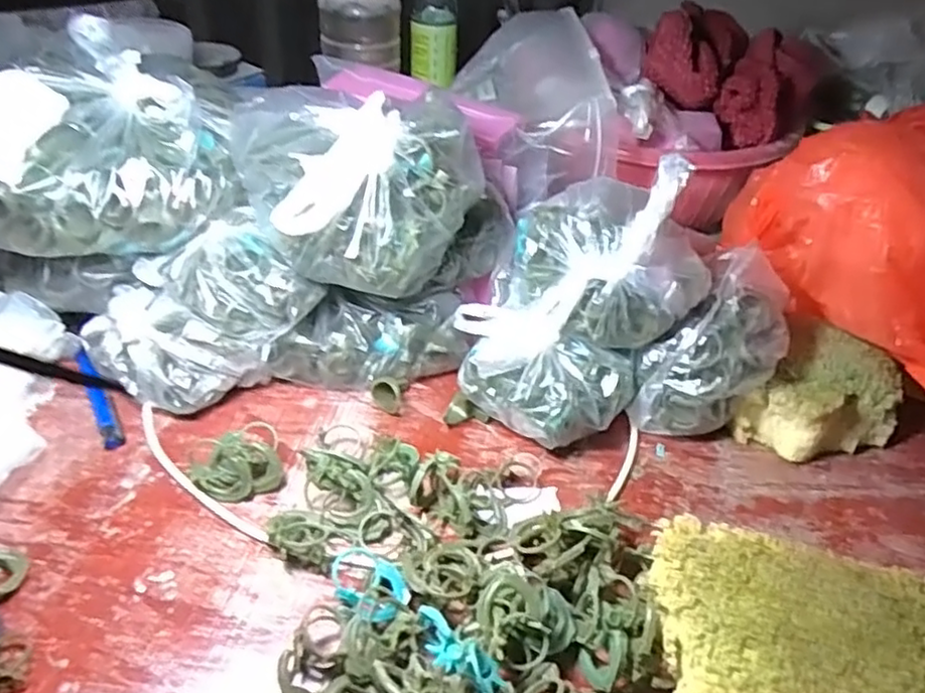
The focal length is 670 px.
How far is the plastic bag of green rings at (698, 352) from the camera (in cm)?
42.2
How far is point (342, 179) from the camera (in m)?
0.372
